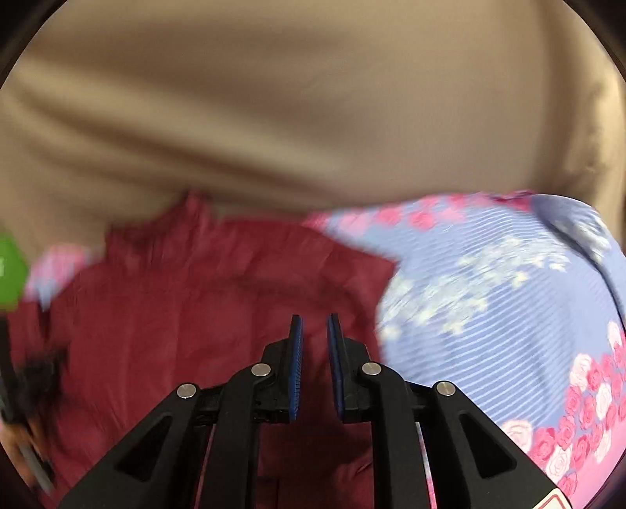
### How much farther away does the point at (221, 249) sit than the point at (261, 282)?
3.0 cm.

### Please compute the straight-line distance between the point at (261, 282) and the point at (371, 89).
21.9 cm.

### How far away does the point at (460, 166) sit from the point where this was shot?
24.5 cm.

